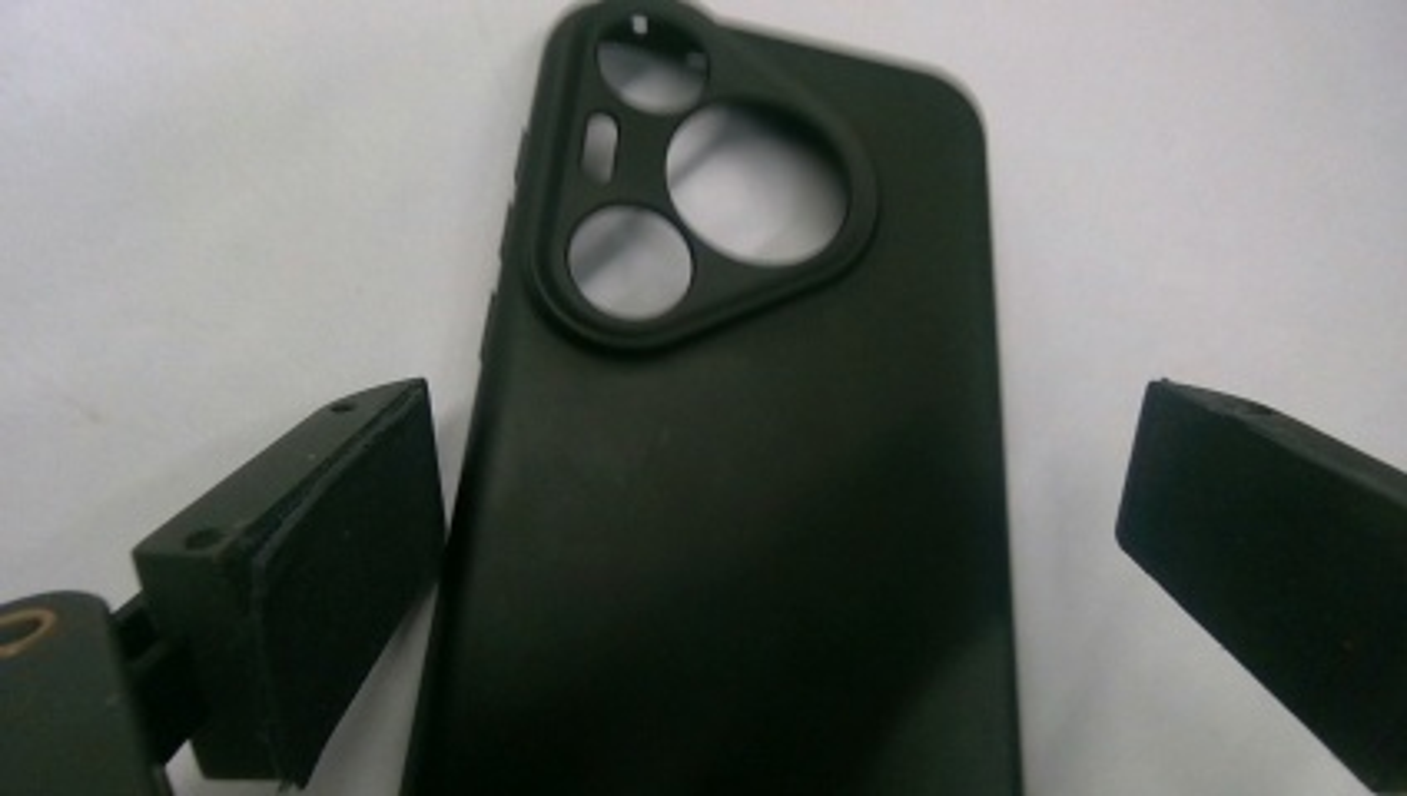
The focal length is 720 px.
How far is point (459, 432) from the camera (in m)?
0.10
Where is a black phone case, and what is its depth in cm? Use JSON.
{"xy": [725, 615], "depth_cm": 9.6}
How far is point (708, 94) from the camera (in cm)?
11.6
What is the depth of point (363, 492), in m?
0.07
